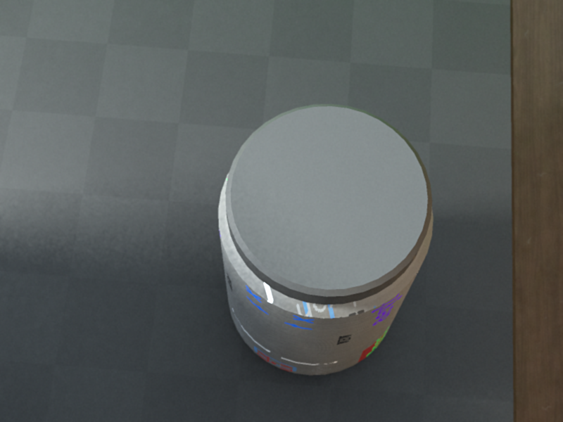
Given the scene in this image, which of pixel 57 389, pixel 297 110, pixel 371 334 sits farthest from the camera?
pixel 57 389

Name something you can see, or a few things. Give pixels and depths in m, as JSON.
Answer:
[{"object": "jar", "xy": [322, 235], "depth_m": 0.344}]

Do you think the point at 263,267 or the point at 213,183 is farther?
the point at 213,183

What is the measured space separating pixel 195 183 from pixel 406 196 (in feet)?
0.561

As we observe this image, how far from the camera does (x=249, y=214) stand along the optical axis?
13.66 inches

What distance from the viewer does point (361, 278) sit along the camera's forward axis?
339 millimetres

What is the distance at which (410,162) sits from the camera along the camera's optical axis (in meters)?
0.355

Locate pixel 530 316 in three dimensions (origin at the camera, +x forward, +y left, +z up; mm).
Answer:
(1106, -287, -121)

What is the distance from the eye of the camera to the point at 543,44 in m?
1.234

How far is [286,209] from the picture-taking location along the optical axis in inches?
13.70

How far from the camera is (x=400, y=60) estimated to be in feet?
1.717

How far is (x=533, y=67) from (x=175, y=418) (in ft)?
2.945

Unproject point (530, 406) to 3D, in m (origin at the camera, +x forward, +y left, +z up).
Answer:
(1.070, -0.278, -0.218)

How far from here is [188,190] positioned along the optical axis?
0.494 meters

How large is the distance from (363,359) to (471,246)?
0.081m

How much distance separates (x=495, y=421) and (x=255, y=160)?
191mm

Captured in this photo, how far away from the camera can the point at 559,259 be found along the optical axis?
3.712ft

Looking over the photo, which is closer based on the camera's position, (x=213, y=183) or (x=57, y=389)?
(x=57, y=389)
